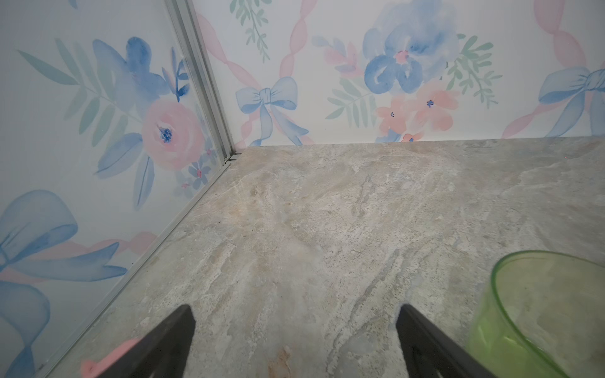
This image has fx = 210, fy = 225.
Laterally, the smooth translucent green plastic tumbler @ column 538, row 327 lies away from the gripper tips by 7.0 in right.
In the gripper frame, the vertical correction needed to align with the smooth translucent green plastic tumbler @ column 538, row 327 is 2.5 in down.
